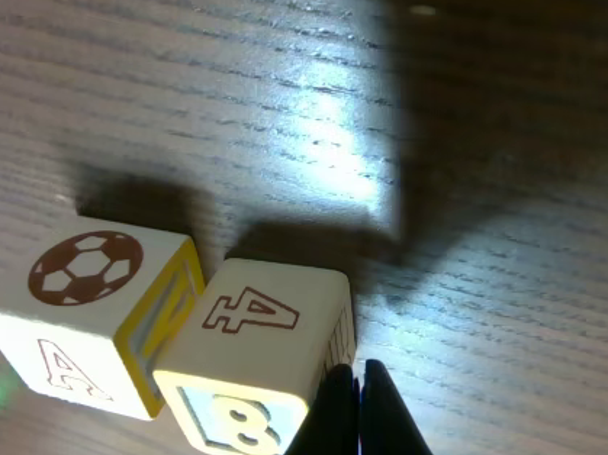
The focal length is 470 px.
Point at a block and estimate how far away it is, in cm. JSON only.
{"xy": [81, 312], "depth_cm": 8.7}
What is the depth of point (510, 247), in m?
0.086
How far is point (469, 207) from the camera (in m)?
0.083
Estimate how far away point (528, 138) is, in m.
0.073
